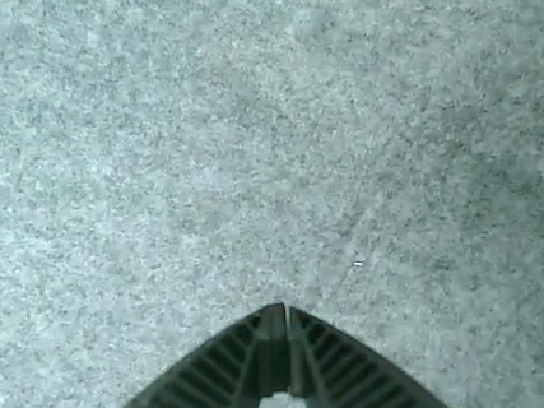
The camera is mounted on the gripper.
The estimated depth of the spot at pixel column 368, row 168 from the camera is 0.224 m.
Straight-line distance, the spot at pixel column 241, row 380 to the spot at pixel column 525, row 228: 0.155 m.
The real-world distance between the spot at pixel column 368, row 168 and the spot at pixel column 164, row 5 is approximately 0.101 m.
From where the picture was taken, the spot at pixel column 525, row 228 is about 0.218 m away.
